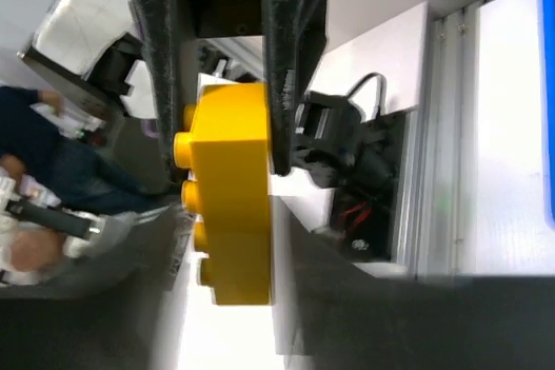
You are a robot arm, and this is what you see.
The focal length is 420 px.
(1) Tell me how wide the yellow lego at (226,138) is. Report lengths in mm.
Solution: 23
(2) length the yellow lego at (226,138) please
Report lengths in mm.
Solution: 68
